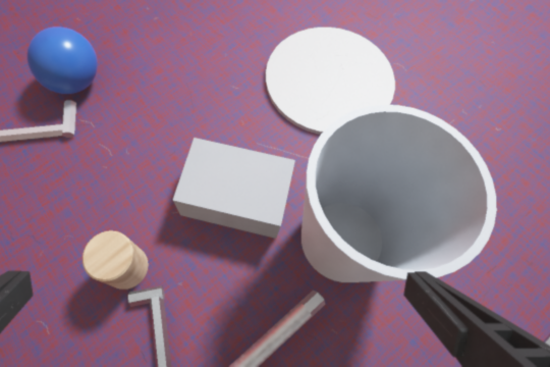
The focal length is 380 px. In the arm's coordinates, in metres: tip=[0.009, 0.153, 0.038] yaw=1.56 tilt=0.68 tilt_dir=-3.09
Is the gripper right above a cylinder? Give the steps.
Cylinder: pixel (114, 260)
Spot straight below the gripper: (231, 308)
Gap right in the image ~ -0.054 m
Gap up in the image ~ 0.019 m
Image right, in the arm's axes = (cos(yaw), sin(yaw)) = (cos(1.56), sin(1.56)) = (0.011, 1.000)
Image up, in the arm's axes = (-sin(yaw), cos(yaw)) = (-1.000, 0.011)
Move = gap right * image right + gap up * image up = -0.054 * (0.011, 1.000) + 0.019 * (-1.000, 0.011) = (-0.020, -0.054) m
Target = tip + move = (0.009, 0.153) + (-0.020, -0.054) = (-0.011, 0.099) m
Length of the move = sqrt((-0.020)**2 + (-0.054)**2) = 0.058 m
Lined up (within 0.02 m)? 0.058 >= 0.02, so no
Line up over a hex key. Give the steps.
Hex key: pixel (157, 321)
Spot straight below the gripper: (231, 308)
Gap right in the image ~ -0.037 m
Gap up in the image ~ -0.006 m
Image right, in the arm's axes = (cos(yaw), sin(yaw)) = (cos(1.56), sin(1.56)) = (0.011, 1.000)
Image up, in the arm's axes = (-sin(yaw), cos(yaw)) = (-1.000, 0.011)
Move = gap right * image right + gap up * image up = -0.037 * (0.011, 1.000) + (-0.006) * (-1.000, 0.011) = (0.006, -0.037) m
Target = tip + move = (0.009, 0.153) + (0.006, -0.037) = (0.015, 0.116) m
Length of the move = sqrt(0.006**2 + (-0.037)**2) = 0.037 m
Already lined up (within 0.02 m)? 0.037 >= 0.02, so no
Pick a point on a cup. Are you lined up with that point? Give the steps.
Cup: pixel (394, 197)
Spot straight below the gripper: (231, 308)
Gap right in the image ~ 0.083 m
Gap up in the image ~ 0.051 m
Image right, in the arm's axes = (cos(yaw), sin(yaw)) = (cos(1.56), sin(1.56)) = (0.011, 1.000)
Image up, in the arm's axes = (-sin(yaw), cos(yaw)) = (-1.000, 0.011)
Move = gap right * image right + gap up * image up = 0.083 * (0.011, 1.000) + 0.051 * (-1.000, 0.011) = (-0.050, 0.084) m
Target = tip + move = (0.009, 0.153) + (-0.050, 0.084) = (-0.041, 0.237) m
Length of the move = sqrt((-0.050)**2 + 0.084**2) = 0.098 m
Lined up (within 0.02 m)? 0.098 >= 0.02, so no
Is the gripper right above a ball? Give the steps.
Ball: pixel (62, 60)
Spot straight below the gripper: (231, 308)
Gap right in the image ~ -0.098 m
Gap up in the image ~ 0.135 m
Image right, in the arm's axes = (cos(yaw), sin(yaw)) = (cos(1.56), sin(1.56)) = (0.011, 1.000)
Image up, in the arm's axes = (-sin(yaw), cos(yaw)) = (-1.000, 0.011)
Move = gap right * image right + gap up * image up = -0.098 * (0.011, 1.000) + 0.135 * (-1.000, 0.011) = (-0.136, -0.097) m
Target = tip + move = (0.009, 0.153) + (-0.136, -0.097) = (-0.127, 0.056) m
Length of the move = sqrt((-0.136)**2 + (-0.097)**2) = 0.167 m
Lined up (within 0.02 m)? 0.167 >= 0.02, so no
